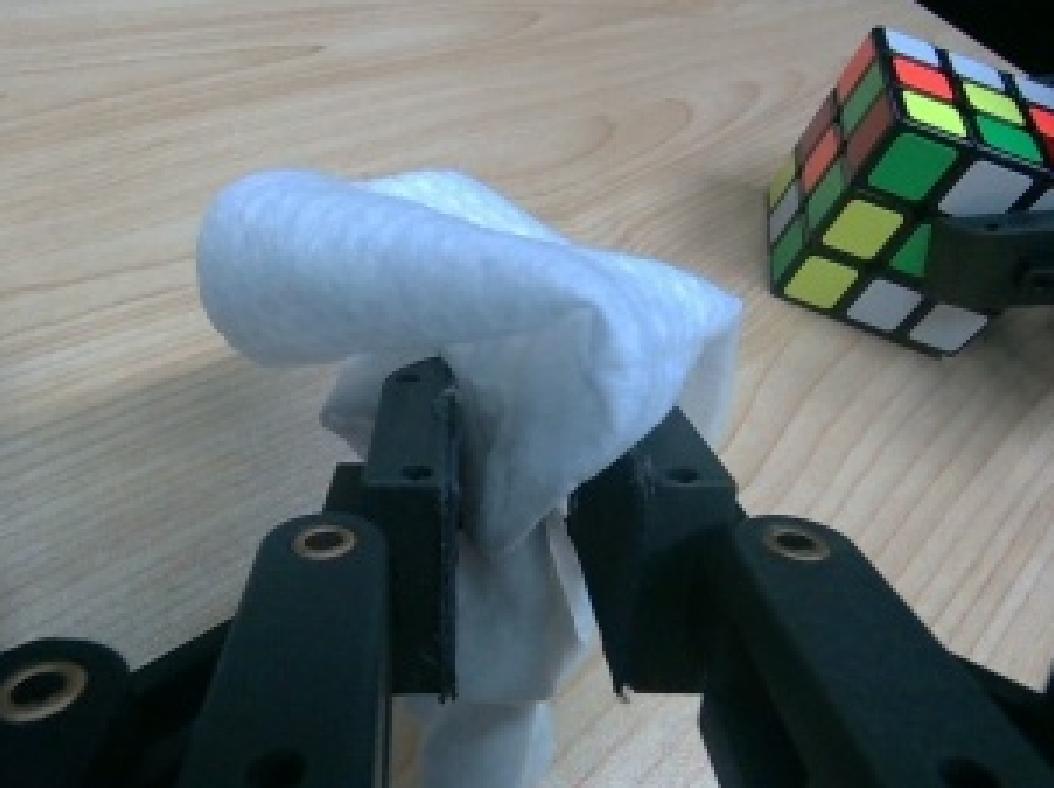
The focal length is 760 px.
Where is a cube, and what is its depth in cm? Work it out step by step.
Pixel: (933, 173)
Edge pixels: (889, 339), (993, 72)
Apparent size = √((993 - 889)² + (339 - 72)²) = 287 px
Real size ≈ 7.3 cm
Distance from the camera = focal length × real size / apparent size = 760 × 7.3 / 287 = 19.3 cm
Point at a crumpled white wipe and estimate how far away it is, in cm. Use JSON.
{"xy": [456, 274], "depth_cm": 8.6}
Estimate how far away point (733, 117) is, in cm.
27.6
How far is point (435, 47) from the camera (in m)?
0.249
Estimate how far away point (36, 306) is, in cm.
14.5
